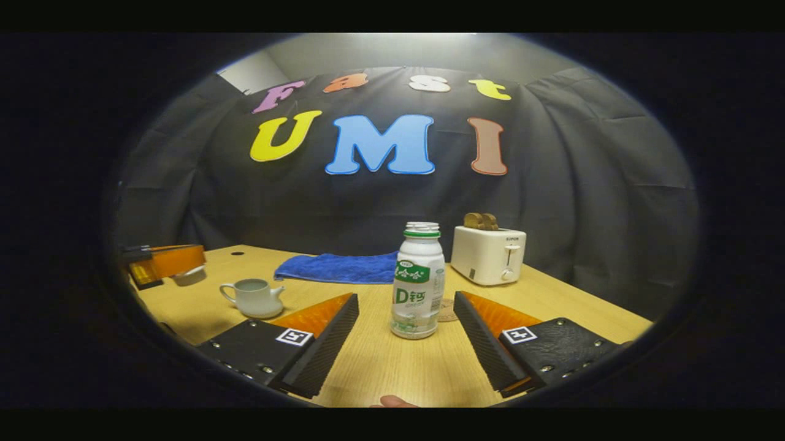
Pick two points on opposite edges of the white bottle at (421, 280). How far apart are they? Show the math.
Real span ~ 6.1 cm
Opposite edges: (393, 278), (445, 282)
Apparent span = sqrt((445 - 393)**2 + (282 - 278)**2) = 52 px
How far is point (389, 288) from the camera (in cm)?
40.2
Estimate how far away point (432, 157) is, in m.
0.572
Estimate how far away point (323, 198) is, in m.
0.608
